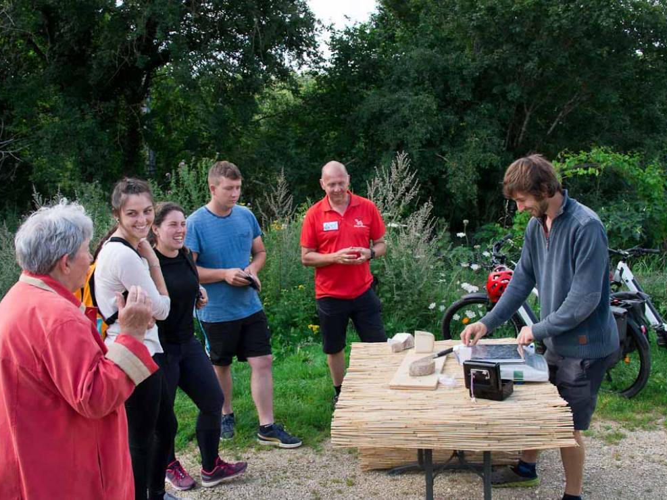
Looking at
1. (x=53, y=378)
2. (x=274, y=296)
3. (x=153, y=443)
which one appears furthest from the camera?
(x=274, y=296)

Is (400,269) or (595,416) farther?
(400,269)

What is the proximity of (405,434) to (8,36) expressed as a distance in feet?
45.2

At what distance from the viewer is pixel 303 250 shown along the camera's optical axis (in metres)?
4.42

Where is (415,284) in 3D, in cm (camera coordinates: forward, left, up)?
(604, -79, -34)

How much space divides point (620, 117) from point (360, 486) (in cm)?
1544

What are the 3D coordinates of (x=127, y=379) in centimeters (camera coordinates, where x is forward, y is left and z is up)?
(190, 62, -39)

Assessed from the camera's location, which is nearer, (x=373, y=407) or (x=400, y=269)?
(x=373, y=407)

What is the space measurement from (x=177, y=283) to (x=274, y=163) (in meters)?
12.7

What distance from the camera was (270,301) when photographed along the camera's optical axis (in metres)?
6.30

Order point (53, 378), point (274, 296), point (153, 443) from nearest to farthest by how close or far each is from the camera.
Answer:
1. point (53, 378)
2. point (153, 443)
3. point (274, 296)

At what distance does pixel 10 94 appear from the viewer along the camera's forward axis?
13127 millimetres

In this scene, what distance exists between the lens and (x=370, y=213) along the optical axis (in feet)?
14.7

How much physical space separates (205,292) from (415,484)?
1.61 meters

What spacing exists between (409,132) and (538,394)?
12.7m

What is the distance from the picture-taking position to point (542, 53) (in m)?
15.1

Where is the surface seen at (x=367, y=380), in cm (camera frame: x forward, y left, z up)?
(288, -16, -60)

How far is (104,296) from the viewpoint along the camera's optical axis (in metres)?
2.70

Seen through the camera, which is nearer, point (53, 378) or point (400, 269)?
point (53, 378)

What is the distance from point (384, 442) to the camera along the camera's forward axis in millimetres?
2418

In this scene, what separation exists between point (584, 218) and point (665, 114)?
16312 millimetres

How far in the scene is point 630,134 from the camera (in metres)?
16.3

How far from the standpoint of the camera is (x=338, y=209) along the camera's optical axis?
4375 mm
